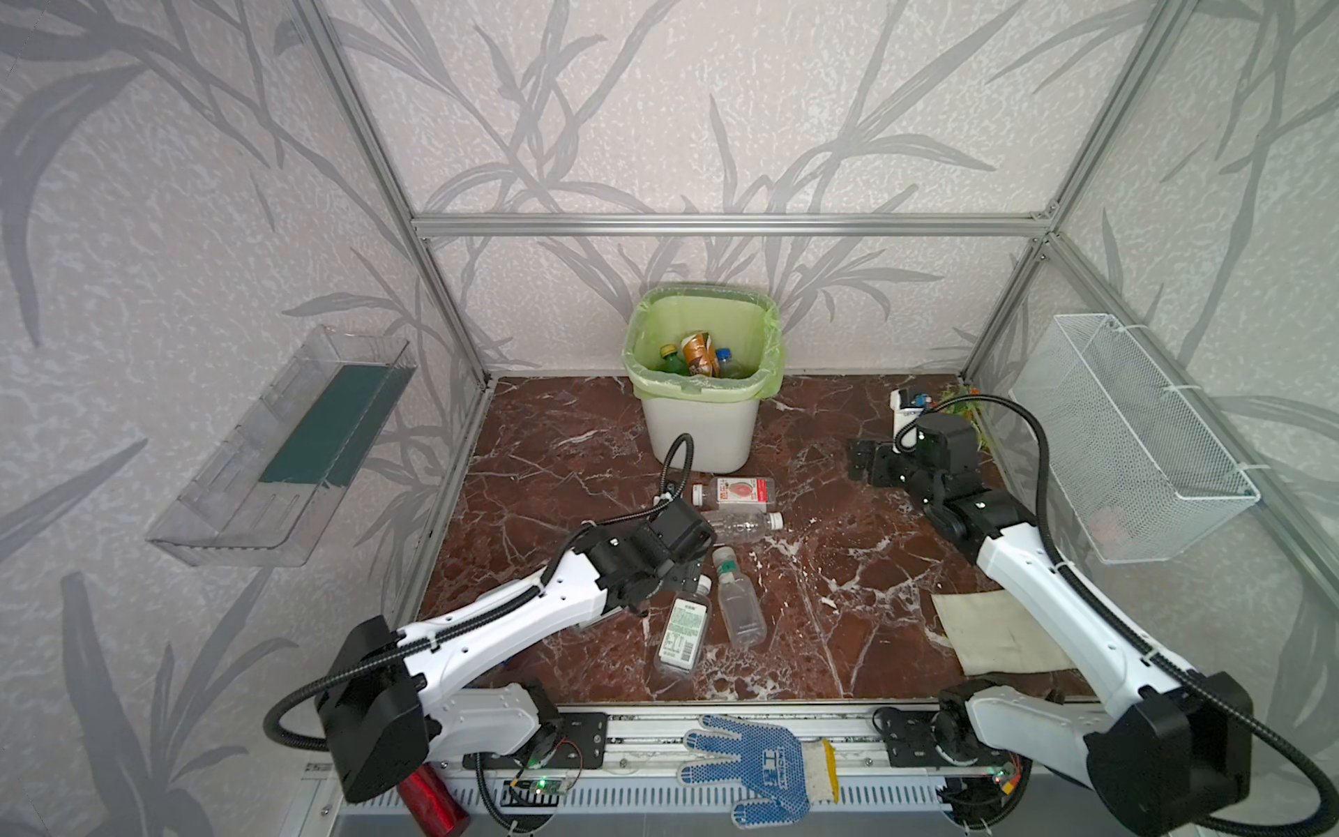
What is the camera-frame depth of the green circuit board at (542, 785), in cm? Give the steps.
Physical size ≈ 7.6 cm
Opposite edges: (516, 785), (569, 785)
Size in pixels = 569 − 516 = 53 px
Focal length ≈ 510 px
Depth = focal length × physical size / size in pixels = 510 × 7.6 / 53 = 73.1 cm
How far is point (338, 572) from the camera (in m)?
0.80
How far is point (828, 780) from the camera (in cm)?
71.1
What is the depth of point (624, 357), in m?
0.84
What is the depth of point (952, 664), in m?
0.82
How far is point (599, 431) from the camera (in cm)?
113.2
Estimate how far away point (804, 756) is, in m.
0.73
